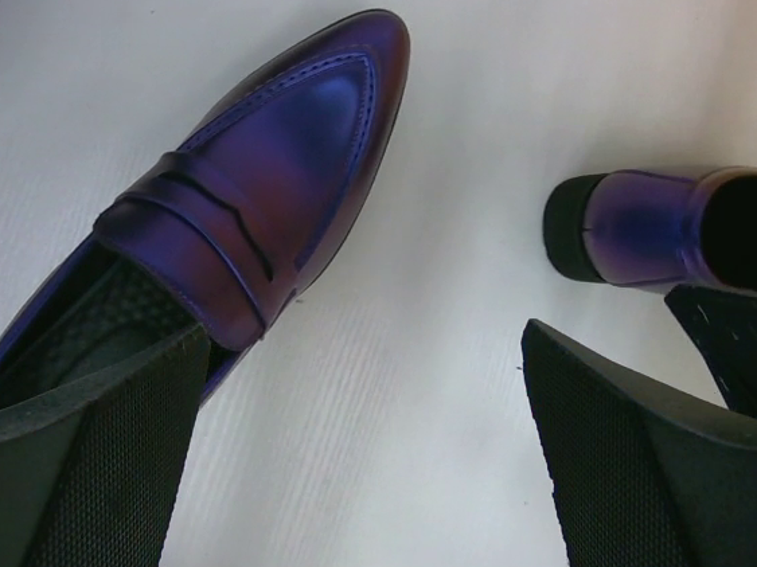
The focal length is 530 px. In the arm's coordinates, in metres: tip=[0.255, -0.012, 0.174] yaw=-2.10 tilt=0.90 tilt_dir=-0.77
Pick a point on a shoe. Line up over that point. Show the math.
Shoe: at (241, 216)
Going straight down, the gripper lands at: (295, 301)
Gap right in the picture ~ -0.029 m
Gap up in the picture ~ 0.039 m
Picture right, in the arm's axes = (cos(yaw), sin(yaw)) = (cos(-2.10), sin(-2.10)) = (-0.505, -0.863)
Picture up, in the arm's axes = (-sin(yaw), cos(yaw)) = (0.863, -0.505)
Move = gap right * picture right + gap up * picture up = -0.029 * (-0.505, -0.863) + 0.039 * (0.863, -0.505) = (0.048, 0.005) m
New position = tip + move = (0.255, -0.012) + (0.048, 0.005) = (0.303, -0.007) m
Distance to move = sqrt(0.048**2 + 0.005**2) = 0.048 m
Lined up already (within 0.02 m)? 0.048 >= 0.02, so no
